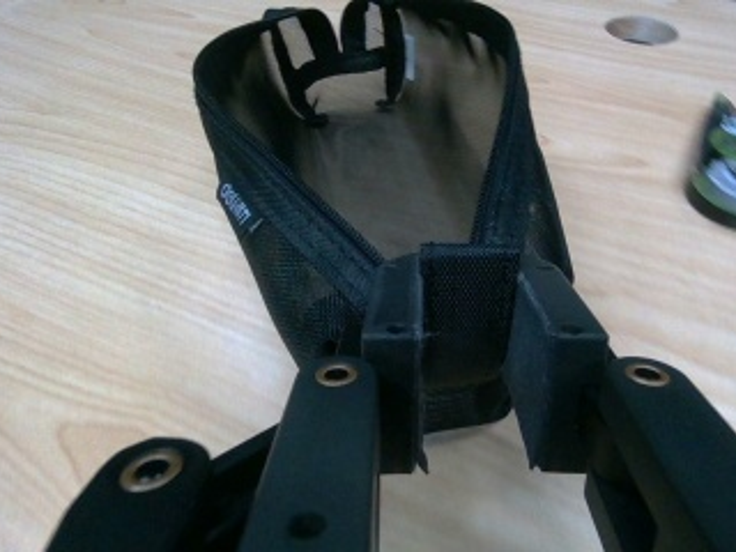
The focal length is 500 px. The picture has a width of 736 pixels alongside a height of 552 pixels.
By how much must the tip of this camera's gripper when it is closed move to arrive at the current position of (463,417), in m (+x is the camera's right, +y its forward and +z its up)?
(0.009, 0.032, -0.035)

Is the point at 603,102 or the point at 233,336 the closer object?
the point at 233,336

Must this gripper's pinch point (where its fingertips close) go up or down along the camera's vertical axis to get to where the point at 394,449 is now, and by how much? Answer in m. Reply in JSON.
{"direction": "down", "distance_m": 0.021}

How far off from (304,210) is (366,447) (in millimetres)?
70

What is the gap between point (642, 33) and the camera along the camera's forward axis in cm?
34.3

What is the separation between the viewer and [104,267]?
21.9 centimetres

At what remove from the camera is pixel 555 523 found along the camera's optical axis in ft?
0.445

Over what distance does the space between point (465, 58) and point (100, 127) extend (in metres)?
0.207

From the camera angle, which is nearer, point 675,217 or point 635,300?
point 635,300

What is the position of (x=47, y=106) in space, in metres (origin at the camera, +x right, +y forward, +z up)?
(-0.191, 0.316, 0.101)

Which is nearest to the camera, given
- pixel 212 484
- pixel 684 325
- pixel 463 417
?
pixel 212 484

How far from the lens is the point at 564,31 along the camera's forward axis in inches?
13.56

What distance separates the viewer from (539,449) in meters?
0.078

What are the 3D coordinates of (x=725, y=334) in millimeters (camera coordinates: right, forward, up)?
(130, 169, -21)

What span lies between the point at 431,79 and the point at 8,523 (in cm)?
24.3

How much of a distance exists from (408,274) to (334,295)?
0.062ft

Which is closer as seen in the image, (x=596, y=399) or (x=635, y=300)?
(x=596, y=399)

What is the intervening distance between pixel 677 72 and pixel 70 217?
350mm

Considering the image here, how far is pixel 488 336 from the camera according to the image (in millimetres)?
95

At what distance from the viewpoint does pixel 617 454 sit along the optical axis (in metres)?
0.066

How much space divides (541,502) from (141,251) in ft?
0.606

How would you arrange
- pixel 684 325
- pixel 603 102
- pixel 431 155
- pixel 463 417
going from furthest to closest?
pixel 603 102 > pixel 431 155 > pixel 684 325 > pixel 463 417

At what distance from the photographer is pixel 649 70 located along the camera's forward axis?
0.300m

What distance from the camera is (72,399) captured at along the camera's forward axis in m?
0.177

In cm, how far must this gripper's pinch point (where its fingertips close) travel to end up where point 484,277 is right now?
2.2

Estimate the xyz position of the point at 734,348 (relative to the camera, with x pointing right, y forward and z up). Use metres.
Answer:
(0.130, 0.165, -0.026)

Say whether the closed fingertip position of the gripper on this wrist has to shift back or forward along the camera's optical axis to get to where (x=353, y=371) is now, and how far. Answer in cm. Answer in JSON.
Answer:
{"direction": "back", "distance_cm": 3.8}
